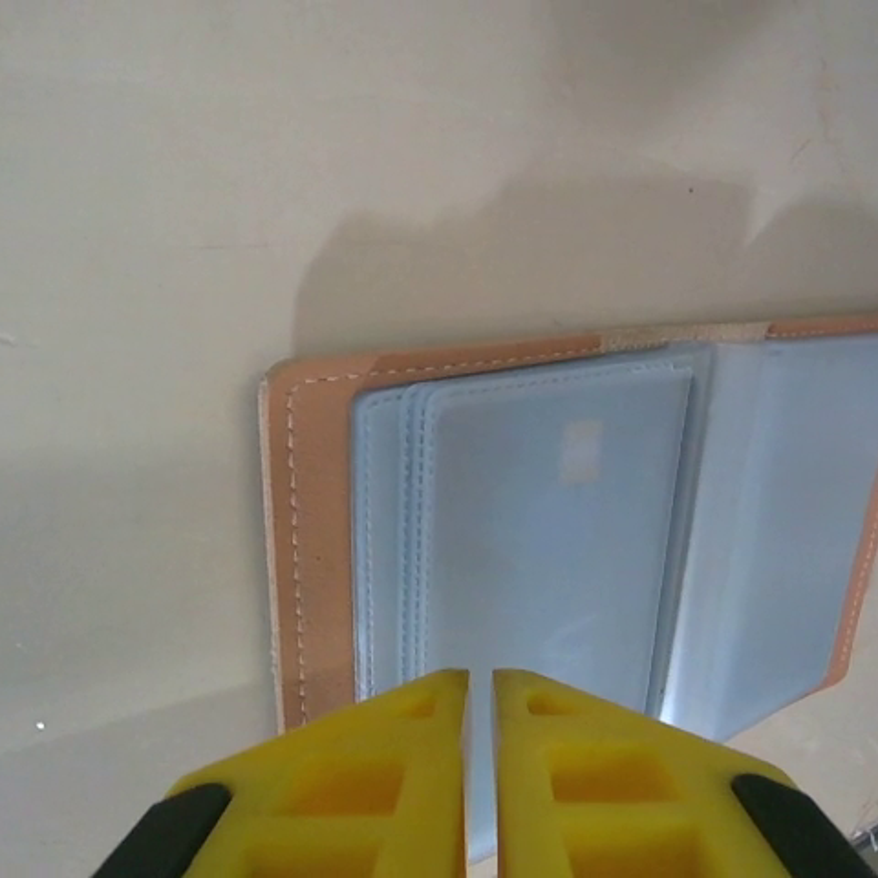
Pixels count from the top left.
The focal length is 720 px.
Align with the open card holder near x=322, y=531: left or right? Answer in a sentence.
For alignment with the open card holder near x=322, y=531, the direction of travel is left.
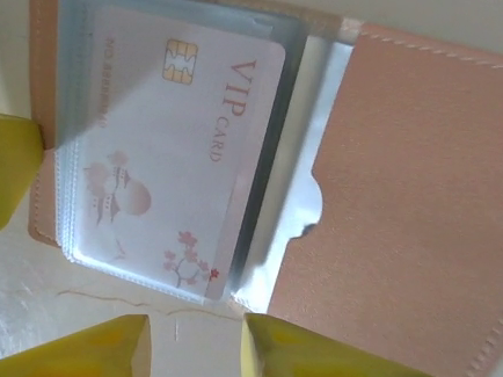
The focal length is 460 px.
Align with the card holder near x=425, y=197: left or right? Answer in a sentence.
For alignment with the card holder near x=425, y=197, the direction of travel is right.
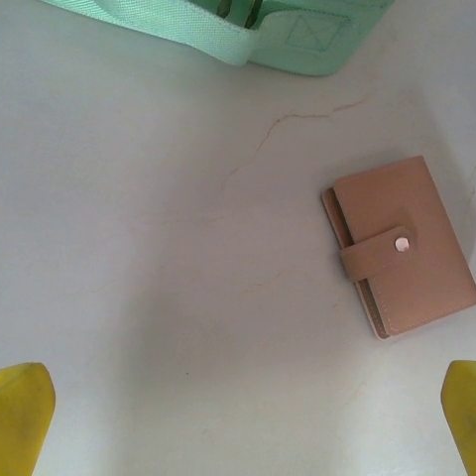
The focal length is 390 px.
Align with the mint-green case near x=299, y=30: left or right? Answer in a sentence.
For alignment with the mint-green case near x=299, y=30, the direction of travel is right.
